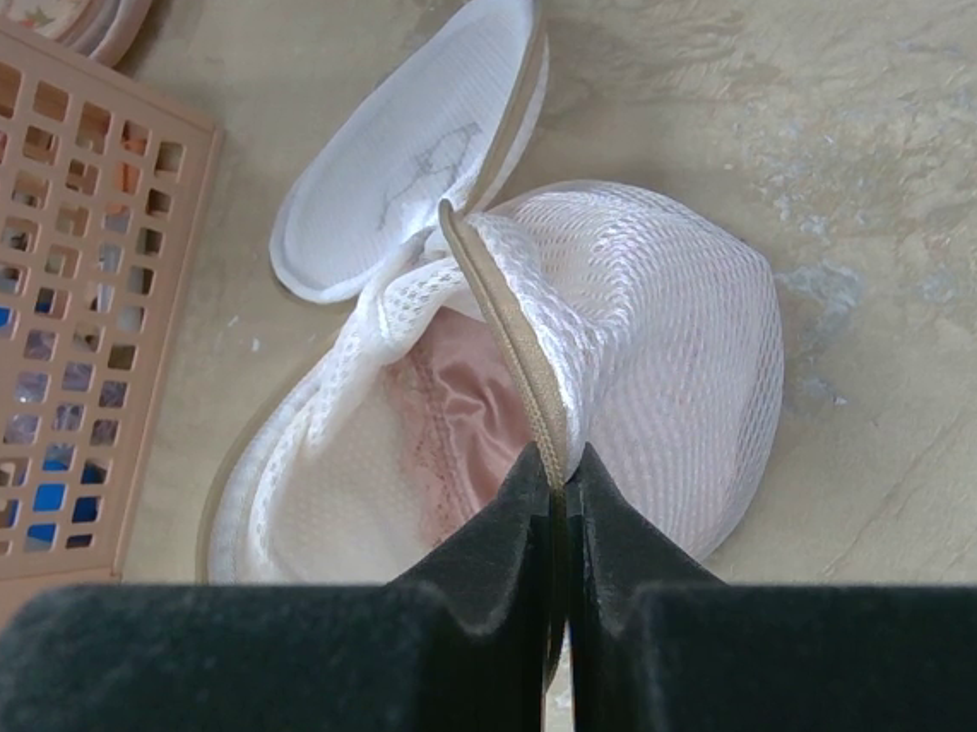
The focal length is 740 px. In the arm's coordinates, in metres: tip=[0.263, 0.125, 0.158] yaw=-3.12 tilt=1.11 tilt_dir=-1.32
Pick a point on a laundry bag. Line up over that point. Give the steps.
Laundry bag: at (565, 320)
Where the gripper would land: (724, 477)
Offset right in the image ~ 0.007 m, after correcting for the viewing angle (in raw pixels, the point is left of the landing spot)
Offset up in the image ~ 0.025 m
Image right, in the arm's axes = (cos(yaw), sin(yaw)) = (cos(-3.12), sin(-3.12)) = (-1.000, -0.022)
Image up, in the arm's axes = (-sin(yaw), cos(yaw)) = (0.022, -1.000)
Move = offset right * image right + offset up * image up = 0.007 * (-1.000, -0.022) + 0.025 * (0.022, -1.000) = (-0.006, -0.025) m
New position = tip + move = (0.263, 0.125) + (-0.006, -0.025) = (0.257, 0.100) m
Length of the move = sqrt((-0.006)**2 + (-0.025)**2) = 0.026 m
Already lined up (within 0.02 m)? 0.026 >= 0.02, so no
